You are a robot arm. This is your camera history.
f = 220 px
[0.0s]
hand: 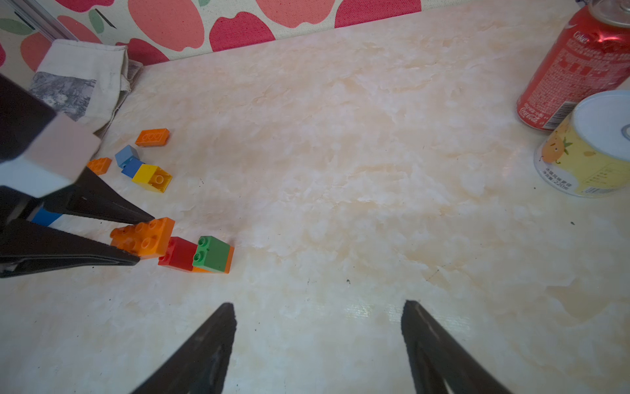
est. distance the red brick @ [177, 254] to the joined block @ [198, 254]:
2 centimetres
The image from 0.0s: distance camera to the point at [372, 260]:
25 centimetres
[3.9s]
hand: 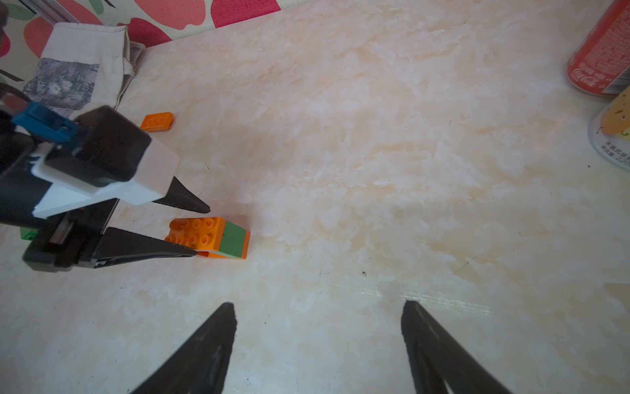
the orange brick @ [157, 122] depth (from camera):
42 centimetres
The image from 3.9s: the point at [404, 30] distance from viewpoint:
35 centimetres
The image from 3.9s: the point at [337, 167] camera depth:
28 centimetres
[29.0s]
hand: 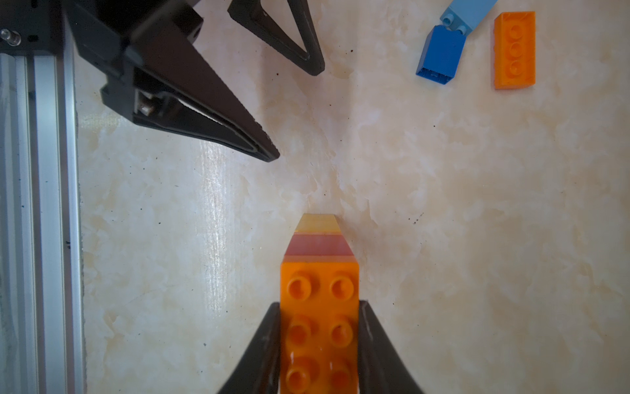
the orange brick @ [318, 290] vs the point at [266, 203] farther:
the point at [266, 203]
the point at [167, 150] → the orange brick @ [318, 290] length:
22 centimetres
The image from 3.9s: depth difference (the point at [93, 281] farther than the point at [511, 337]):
15 centimetres
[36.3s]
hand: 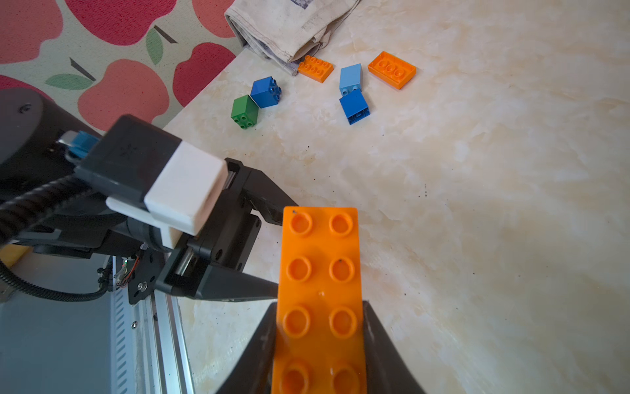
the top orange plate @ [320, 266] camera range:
9 centimetres
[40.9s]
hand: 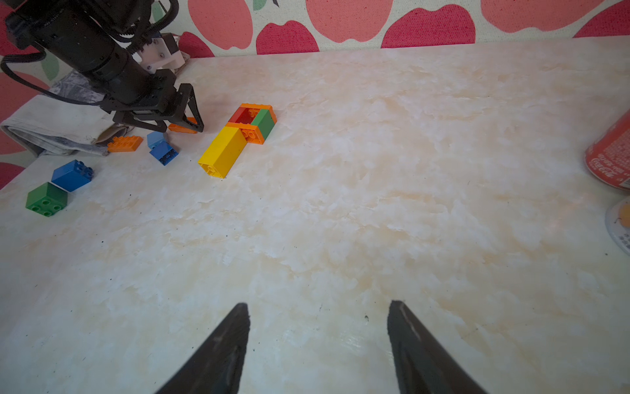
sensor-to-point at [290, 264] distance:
26 centimetres
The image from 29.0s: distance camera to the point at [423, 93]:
22 centimetres
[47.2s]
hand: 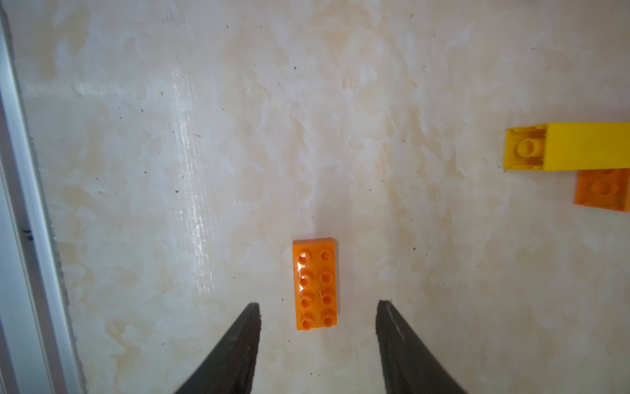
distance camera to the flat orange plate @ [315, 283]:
17 centimetres
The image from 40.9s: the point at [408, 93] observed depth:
38 centimetres
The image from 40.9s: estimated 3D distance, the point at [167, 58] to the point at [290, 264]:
37 centimetres
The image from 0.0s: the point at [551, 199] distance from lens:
24 centimetres
